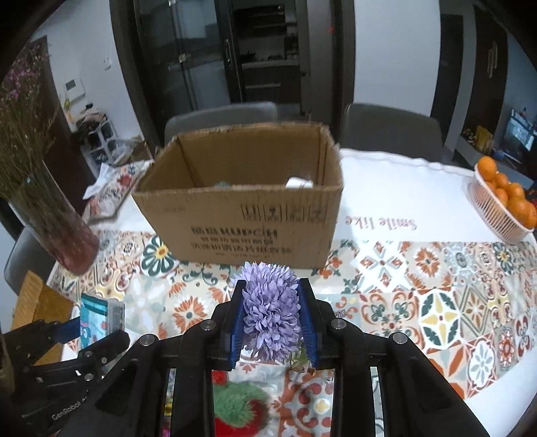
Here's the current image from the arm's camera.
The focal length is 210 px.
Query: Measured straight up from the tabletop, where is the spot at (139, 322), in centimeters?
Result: roughly 0.0 cm
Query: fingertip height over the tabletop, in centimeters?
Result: roughly 14.0 cm
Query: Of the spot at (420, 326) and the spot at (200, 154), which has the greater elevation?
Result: the spot at (200, 154)
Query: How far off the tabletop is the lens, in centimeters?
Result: roughly 26.3 cm
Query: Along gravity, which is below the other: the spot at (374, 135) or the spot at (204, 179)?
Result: the spot at (374, 135)
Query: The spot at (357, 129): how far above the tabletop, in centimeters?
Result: roughly 4.1 cm
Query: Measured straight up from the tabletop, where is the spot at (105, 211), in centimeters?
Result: roughly 2.9 cm
